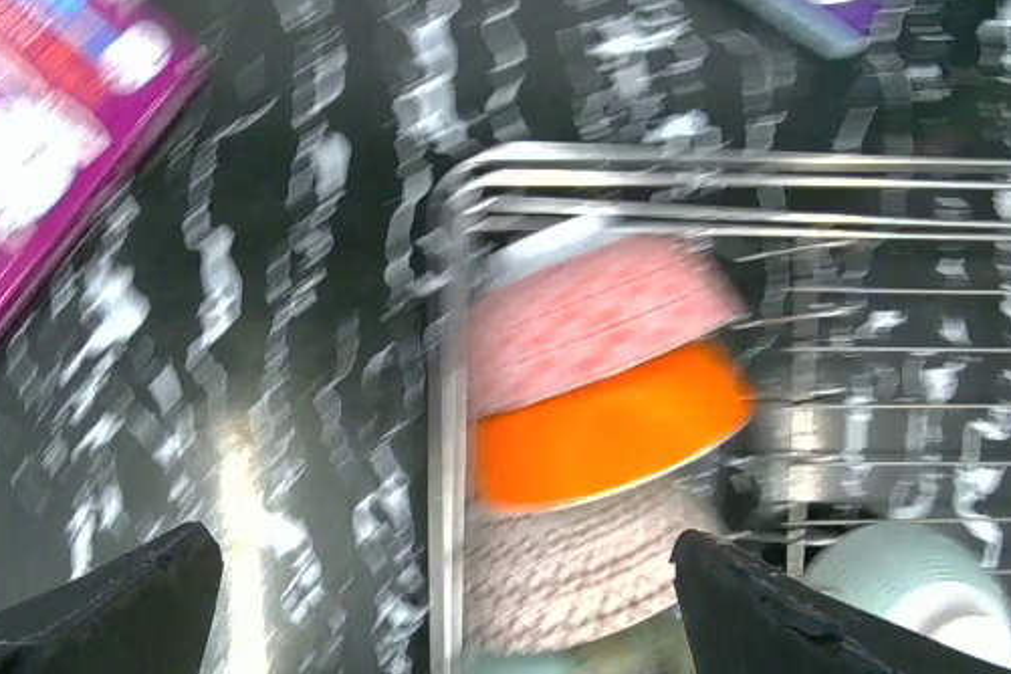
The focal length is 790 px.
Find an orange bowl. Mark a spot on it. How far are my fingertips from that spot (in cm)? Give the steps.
Where the fingertips would meet: pixel (450, 541), depth: about 14.9 cm
Orange bowl: pixel (590, 442), depth: about 27.9 cm
Forward = object depth - fingertip depth = 27.9 - 14.9 = 13.0 cm
Right of the fingertips: about 4.8 cm
Down from the fingertips: about -1.8 cm
Straight-line distance = sqrt(forward^2 + right^2 + down^2) = sqrt(13.0^2 + 4.8^2 + (-1.8)^2) = 14.0 cm
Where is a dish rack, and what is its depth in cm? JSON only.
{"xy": [923, 340], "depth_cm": 42.8}
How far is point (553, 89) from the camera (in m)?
0.398
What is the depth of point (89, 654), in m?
0.095
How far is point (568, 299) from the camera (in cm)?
27.9
